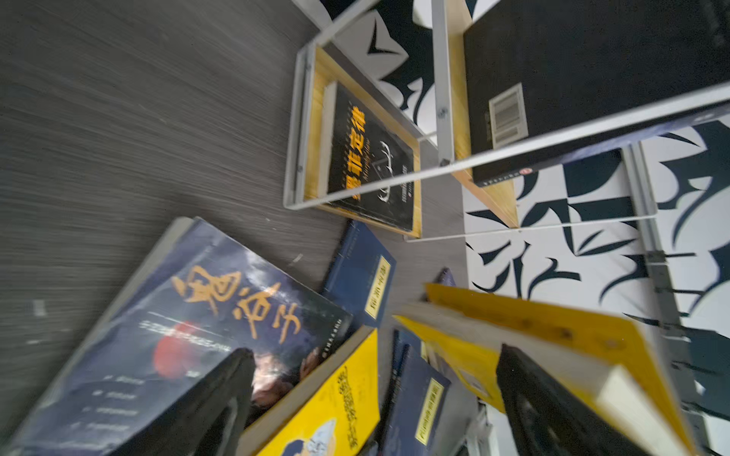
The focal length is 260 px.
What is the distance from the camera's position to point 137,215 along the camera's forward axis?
7.74 inches

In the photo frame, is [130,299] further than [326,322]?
No

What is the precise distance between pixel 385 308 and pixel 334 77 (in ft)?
1.14

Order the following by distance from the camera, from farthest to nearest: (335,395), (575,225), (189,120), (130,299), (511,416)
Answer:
(575,225), (335,395), (189,120), (130,299), (511,416)

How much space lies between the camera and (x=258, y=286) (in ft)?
0.79

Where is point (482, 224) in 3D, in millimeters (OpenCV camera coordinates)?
(388, 16, 898)

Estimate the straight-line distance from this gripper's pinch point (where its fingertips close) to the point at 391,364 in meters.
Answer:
0.39

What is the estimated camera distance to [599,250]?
702mm

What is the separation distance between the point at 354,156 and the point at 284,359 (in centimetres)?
23.2

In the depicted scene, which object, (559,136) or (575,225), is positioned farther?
(575,225)

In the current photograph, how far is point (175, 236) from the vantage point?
194 mm

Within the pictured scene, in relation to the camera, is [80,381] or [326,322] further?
[326,322]

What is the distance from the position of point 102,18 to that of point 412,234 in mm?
434

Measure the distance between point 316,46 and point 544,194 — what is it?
0.80 meters

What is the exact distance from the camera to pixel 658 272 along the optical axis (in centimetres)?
61.6

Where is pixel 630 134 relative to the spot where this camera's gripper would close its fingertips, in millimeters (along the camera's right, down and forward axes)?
(142, -94, 45)

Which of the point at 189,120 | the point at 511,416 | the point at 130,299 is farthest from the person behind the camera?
the point at 189,120

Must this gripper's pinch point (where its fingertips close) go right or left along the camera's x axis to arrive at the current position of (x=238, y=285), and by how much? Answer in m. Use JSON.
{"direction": "left", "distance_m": 0.119}

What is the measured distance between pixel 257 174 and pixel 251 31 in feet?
0.53

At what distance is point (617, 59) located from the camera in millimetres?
147

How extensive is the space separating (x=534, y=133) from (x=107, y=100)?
311mm

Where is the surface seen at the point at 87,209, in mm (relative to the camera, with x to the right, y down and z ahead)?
(-196, -6, 176)

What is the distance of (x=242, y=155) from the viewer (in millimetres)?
269

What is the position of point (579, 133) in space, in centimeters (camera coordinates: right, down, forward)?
(11.1, -4.3, 13.7)

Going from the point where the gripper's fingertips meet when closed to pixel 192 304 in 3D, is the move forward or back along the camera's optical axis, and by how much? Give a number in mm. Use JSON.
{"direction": "forward", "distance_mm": 106}

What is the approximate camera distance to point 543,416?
7.3 centimetres

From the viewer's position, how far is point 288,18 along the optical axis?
13.53 inches
